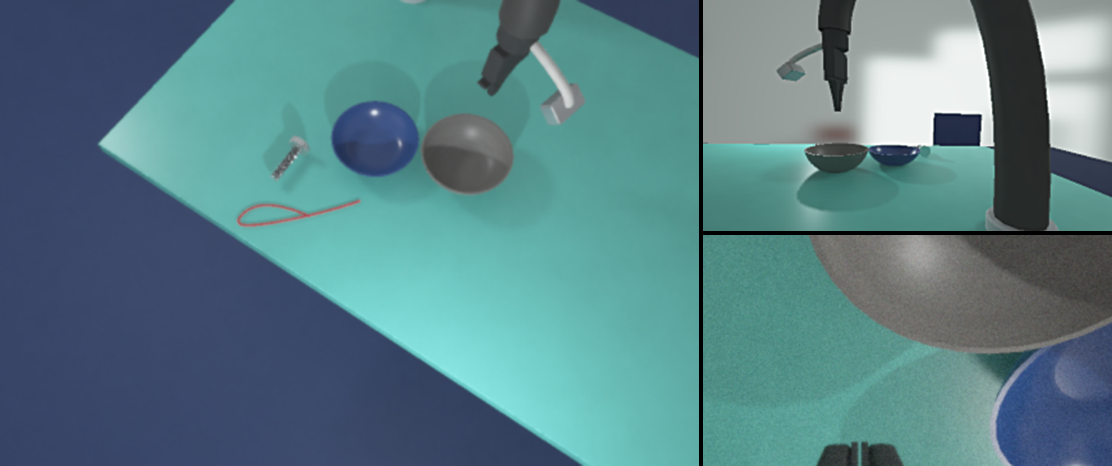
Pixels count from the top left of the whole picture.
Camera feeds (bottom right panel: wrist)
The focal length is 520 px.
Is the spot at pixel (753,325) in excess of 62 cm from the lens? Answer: No
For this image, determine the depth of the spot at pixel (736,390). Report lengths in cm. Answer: 31.2 cm
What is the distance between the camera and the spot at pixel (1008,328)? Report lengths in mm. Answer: 236 mm
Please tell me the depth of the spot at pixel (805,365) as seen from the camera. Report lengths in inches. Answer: 11.9 in
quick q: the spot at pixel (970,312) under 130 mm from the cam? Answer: No
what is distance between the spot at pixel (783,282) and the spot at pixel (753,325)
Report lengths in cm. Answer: 3.4 cm
